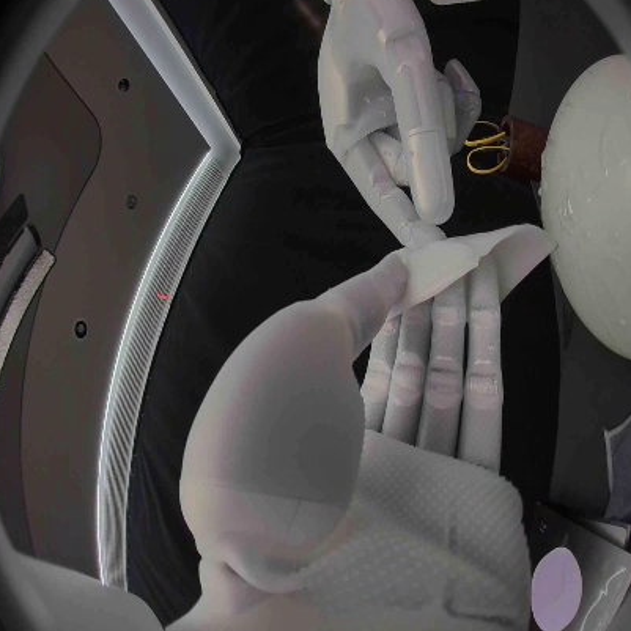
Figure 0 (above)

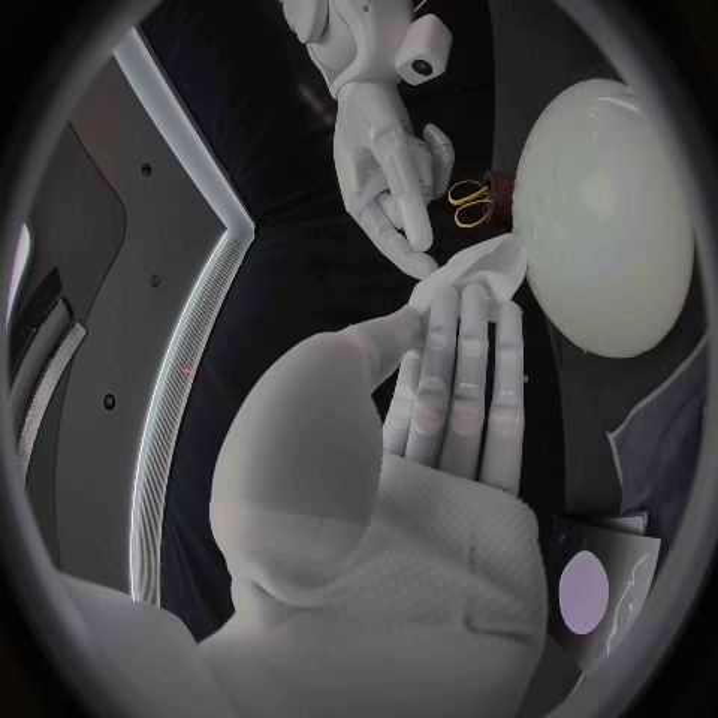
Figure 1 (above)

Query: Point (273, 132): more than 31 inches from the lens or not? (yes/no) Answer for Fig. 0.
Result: yes
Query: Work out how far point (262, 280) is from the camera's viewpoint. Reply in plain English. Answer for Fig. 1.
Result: 43.9 inches.
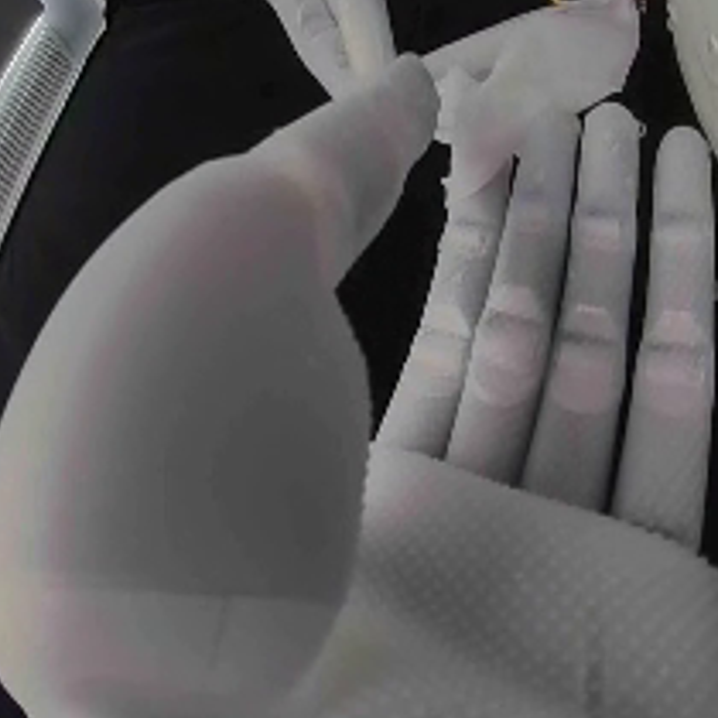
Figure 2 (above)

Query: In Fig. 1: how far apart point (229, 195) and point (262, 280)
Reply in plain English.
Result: My estimate is 27.1 inches.
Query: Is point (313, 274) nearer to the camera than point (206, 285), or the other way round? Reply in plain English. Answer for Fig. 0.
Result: Point (313, 274) is nearer the lens.
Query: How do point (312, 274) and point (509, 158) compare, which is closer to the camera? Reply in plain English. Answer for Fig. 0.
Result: Point (509, 158) is closer.
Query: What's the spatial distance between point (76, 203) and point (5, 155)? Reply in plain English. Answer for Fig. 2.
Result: I get 15.4 inches.
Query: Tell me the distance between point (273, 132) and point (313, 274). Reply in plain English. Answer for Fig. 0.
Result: Around 38.9 inches, point to point.
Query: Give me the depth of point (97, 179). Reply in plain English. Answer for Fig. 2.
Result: That's 41.2 inches.
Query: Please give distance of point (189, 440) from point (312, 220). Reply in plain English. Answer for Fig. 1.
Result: Around 52.3 inches.
